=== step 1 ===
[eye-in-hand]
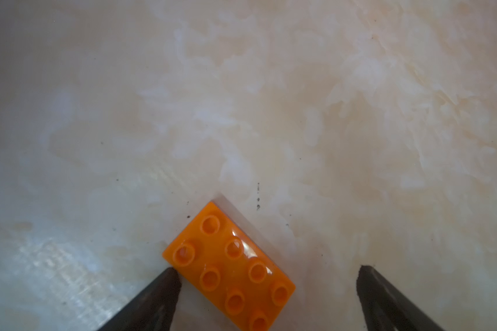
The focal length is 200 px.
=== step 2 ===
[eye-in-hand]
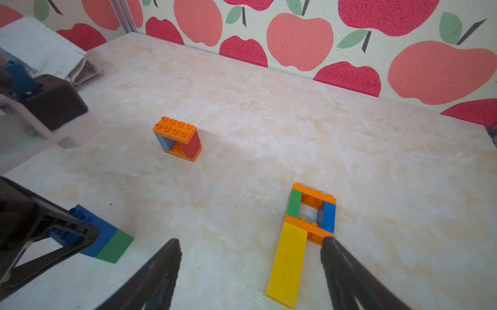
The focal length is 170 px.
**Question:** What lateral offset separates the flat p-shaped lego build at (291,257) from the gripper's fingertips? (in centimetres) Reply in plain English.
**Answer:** 5.0 centimetres to the right to line up with the flat p-shaped lego build at (291,257).

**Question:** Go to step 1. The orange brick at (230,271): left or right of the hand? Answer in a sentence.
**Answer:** I'm going with left.

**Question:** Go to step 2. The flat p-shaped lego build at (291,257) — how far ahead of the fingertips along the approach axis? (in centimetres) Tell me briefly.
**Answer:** Roughly 7.1 centimetres ahead of the tips.

